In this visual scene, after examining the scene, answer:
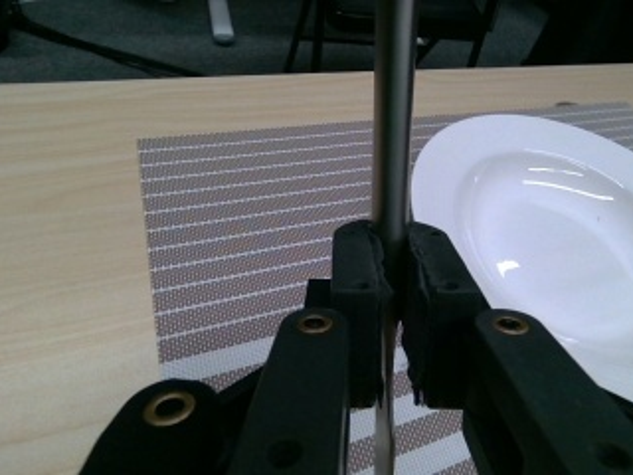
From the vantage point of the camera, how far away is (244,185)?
0.878 feet

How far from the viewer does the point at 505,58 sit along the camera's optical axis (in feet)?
5.820

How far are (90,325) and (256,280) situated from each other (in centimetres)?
7.7

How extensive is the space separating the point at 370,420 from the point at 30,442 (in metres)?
0.133

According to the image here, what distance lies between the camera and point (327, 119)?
32.0cm

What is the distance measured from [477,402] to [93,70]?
5.054 feet

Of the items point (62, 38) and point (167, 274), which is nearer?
point (167, 274)

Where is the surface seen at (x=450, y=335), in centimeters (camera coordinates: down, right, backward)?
(1.8, 2.5, -7.7)

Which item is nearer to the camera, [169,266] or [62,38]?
[169,266]

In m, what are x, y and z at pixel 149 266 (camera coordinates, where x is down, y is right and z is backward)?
(0.015, -0.084, -0.224)

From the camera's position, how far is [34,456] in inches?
6.61

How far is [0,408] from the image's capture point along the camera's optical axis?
6.95 inches

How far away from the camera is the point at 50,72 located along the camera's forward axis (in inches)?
51.51

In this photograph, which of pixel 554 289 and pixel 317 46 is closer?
pixel 554 289

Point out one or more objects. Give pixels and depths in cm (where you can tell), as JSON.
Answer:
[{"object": "plain silver metal knife", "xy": [390, 119]}, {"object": "glossy round white plate", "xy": [616, 246], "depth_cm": 26.5}, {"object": "pale wood-grain table", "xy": [30, 198], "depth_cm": 24.1}, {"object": "brown-and-white striped woven placemat", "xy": [250, 216], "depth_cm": 25.2}]

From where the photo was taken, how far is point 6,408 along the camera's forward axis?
0.177 meters

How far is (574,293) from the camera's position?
23.6 centimetres

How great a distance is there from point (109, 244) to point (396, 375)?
0.159 metres
